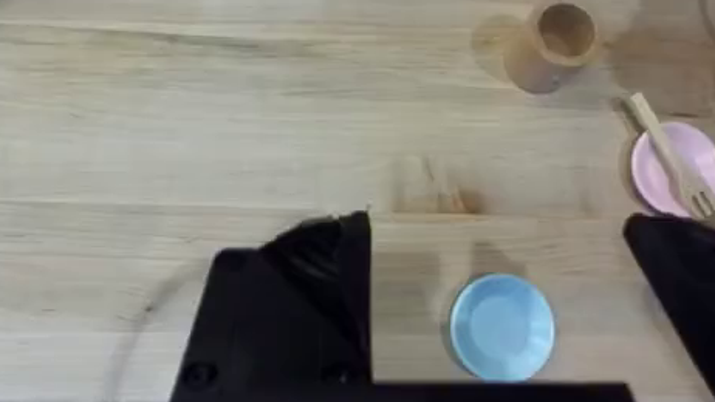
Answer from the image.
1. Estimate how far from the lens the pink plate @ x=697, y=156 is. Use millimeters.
Estimated at 458 mm.
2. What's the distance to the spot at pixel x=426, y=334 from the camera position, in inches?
Roughly 17 in from the viewpoint.
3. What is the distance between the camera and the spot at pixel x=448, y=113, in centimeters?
Close to 45 cm.
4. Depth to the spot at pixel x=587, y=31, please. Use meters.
0.42 m or so.
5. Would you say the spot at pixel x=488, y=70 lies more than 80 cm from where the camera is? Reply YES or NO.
NO
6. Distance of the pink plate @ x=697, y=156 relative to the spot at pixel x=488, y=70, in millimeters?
The distance is about 187 mm.
